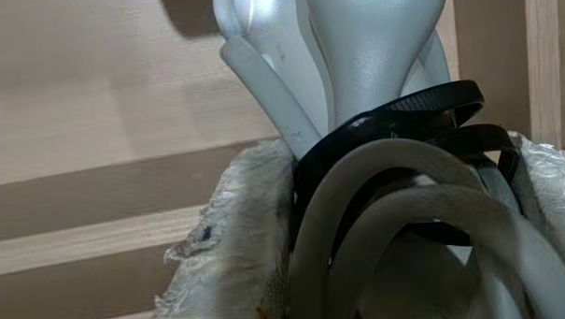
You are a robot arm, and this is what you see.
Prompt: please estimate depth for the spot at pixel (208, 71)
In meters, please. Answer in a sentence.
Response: It's 0.39 meters away.

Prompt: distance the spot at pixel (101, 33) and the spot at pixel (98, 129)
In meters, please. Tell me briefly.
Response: About 0.06 meters.

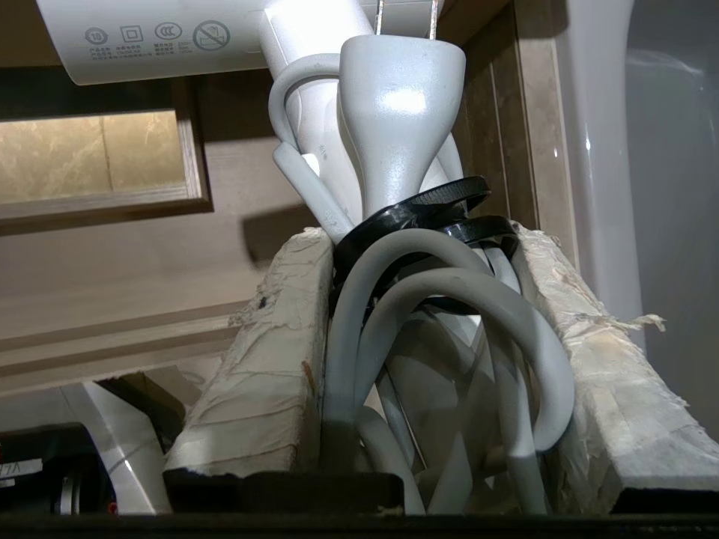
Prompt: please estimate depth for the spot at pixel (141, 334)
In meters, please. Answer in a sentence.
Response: It's 0.71 meters away.

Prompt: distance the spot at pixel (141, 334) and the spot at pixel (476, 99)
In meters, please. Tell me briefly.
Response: About 0.57 meters.

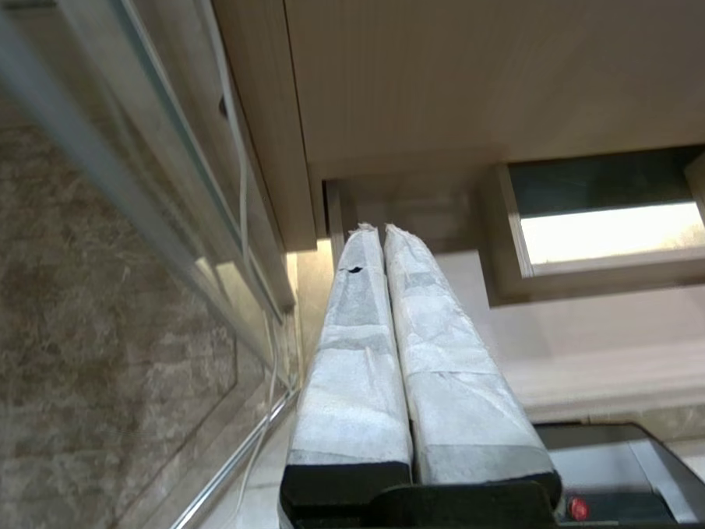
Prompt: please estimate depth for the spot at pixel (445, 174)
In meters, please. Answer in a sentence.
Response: It's 0.76 meters away.

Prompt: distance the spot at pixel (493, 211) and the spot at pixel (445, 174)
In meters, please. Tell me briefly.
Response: About 0.09 meters.

